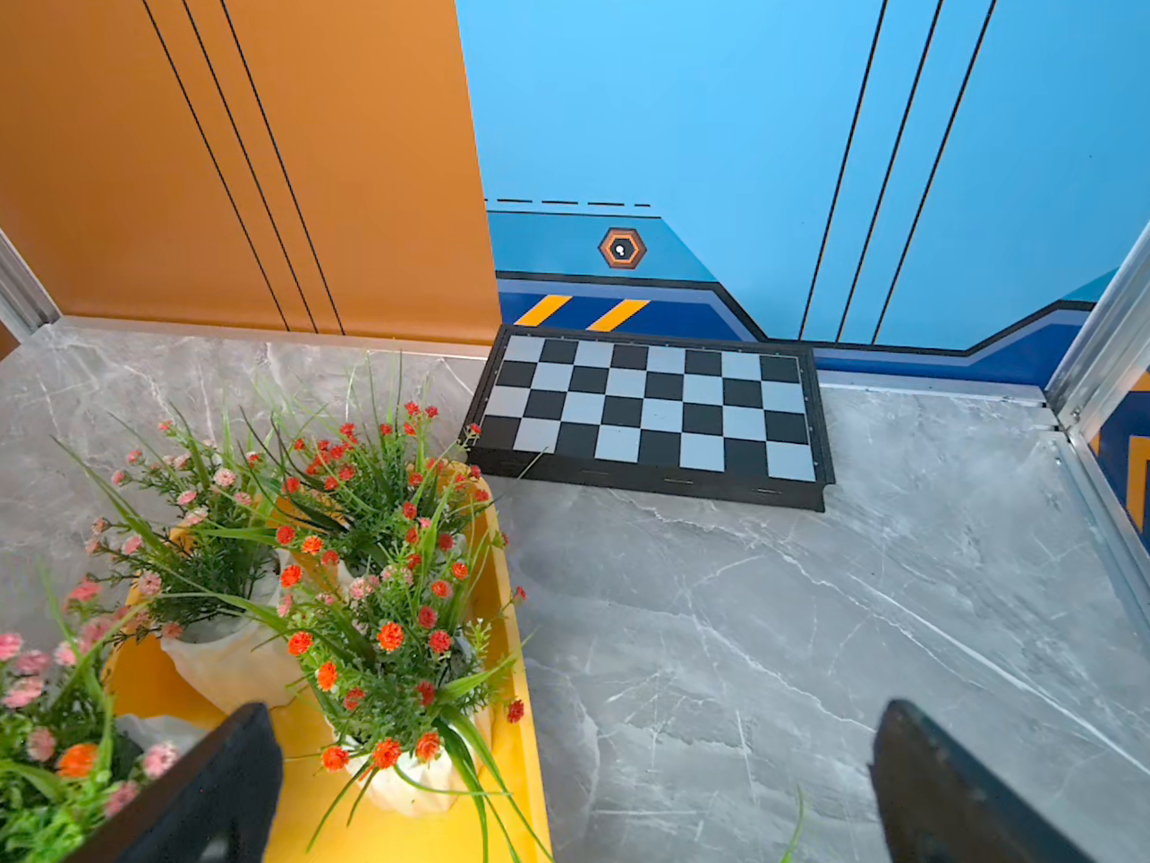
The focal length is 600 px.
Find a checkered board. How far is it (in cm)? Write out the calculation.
Pixel: (595, 409)
Edge pixels: (476, 391), (823, 429)
Apparent span = sqrt((823 - 476)^2 + (429 - 391)^2) = 349 px
Actual span: about 31.4 cm
Depth = focal length * actual span / apparent span = 600 * 31.4 / 349 = 54.0 cm
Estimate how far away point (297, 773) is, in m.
0.386
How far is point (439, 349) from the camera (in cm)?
67.5
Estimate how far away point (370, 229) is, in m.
0.628
